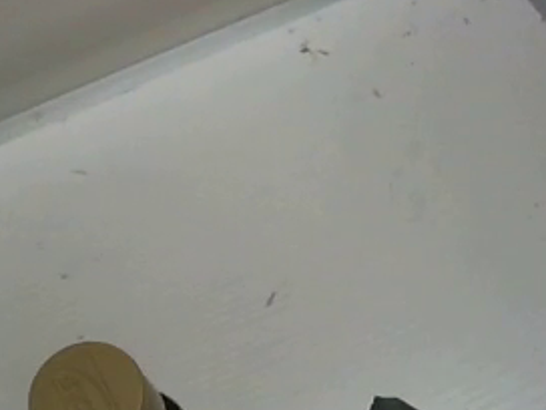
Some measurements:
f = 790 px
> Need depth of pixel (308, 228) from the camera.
I'd estimate 372mm.
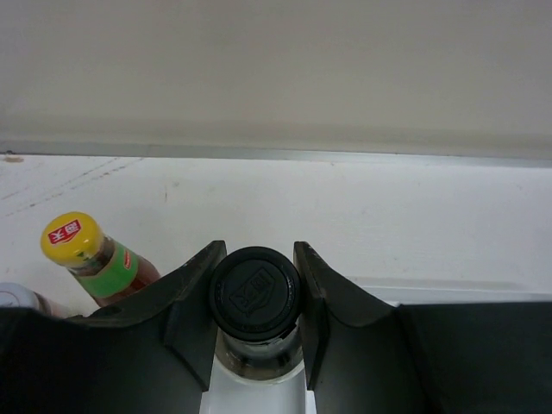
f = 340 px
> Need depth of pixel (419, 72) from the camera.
I'd estimate 375mm.
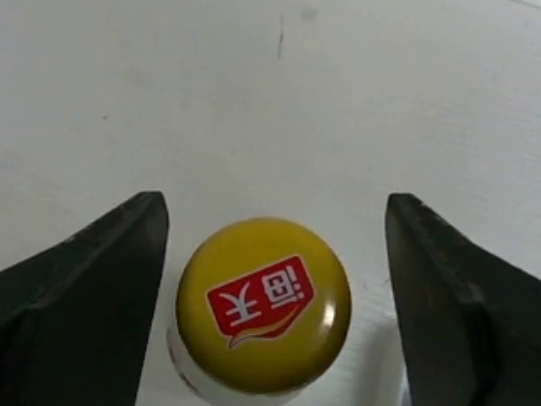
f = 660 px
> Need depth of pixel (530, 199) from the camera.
I'd estimate 332mm.
